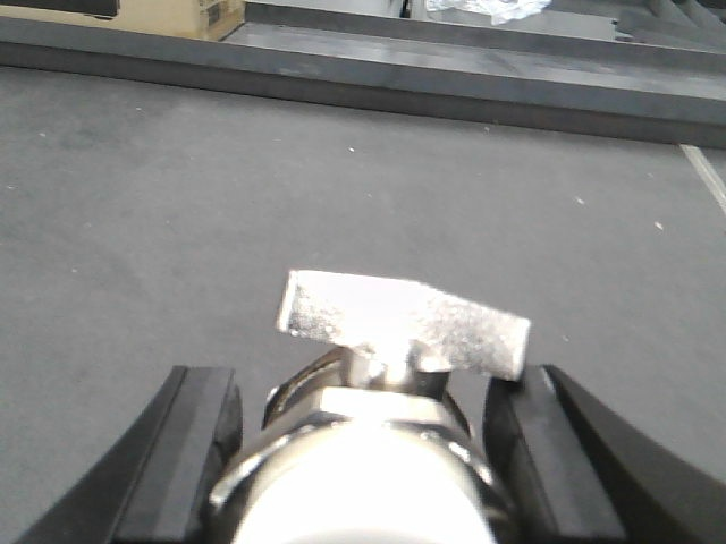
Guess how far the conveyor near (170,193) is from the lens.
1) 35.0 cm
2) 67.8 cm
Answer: 2
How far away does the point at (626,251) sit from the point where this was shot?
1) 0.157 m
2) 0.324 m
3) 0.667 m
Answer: 3
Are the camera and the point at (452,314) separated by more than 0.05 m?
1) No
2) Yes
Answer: 2
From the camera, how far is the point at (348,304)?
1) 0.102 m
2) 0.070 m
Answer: 1
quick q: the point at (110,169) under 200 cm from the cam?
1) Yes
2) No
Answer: 1
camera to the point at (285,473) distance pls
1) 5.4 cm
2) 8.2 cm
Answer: 2
